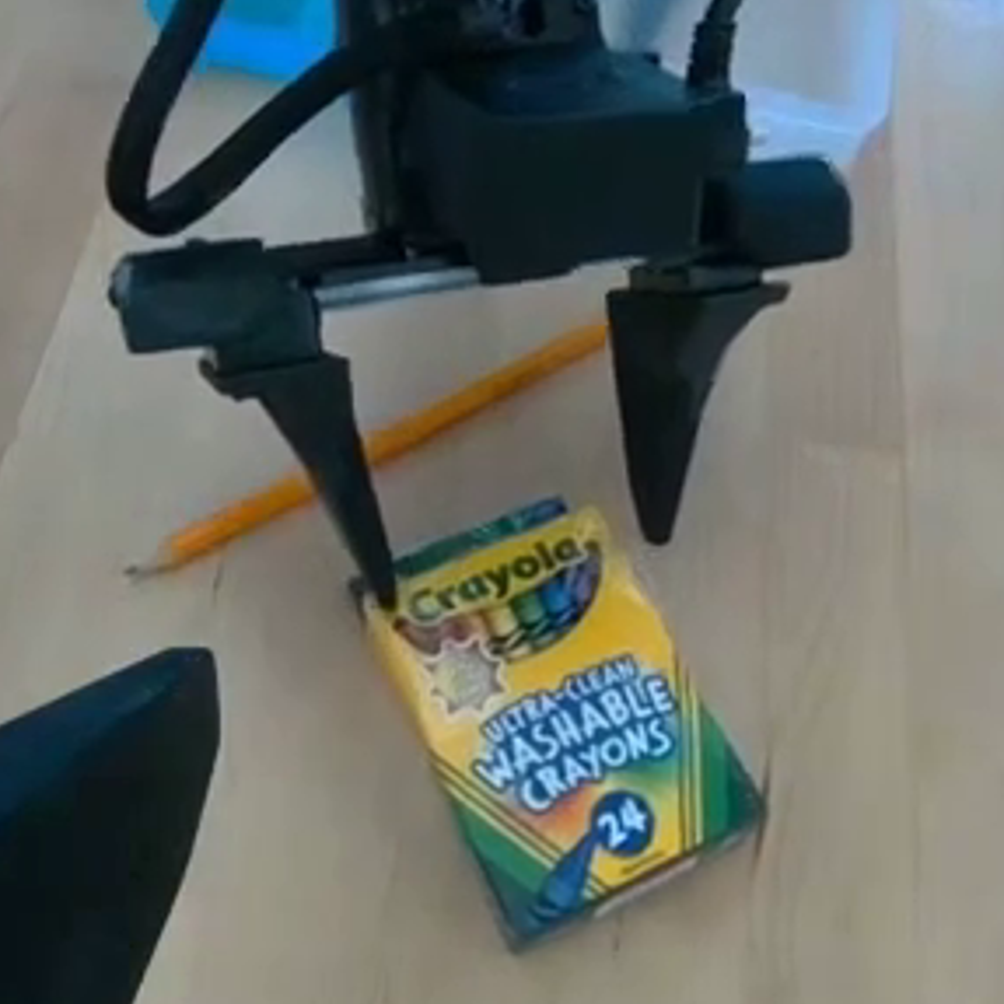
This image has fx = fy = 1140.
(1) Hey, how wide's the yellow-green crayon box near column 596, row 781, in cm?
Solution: 7 cm.
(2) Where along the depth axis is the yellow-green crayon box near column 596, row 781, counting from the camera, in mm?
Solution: 284 mm.
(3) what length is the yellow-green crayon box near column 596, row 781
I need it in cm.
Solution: 10 cm.
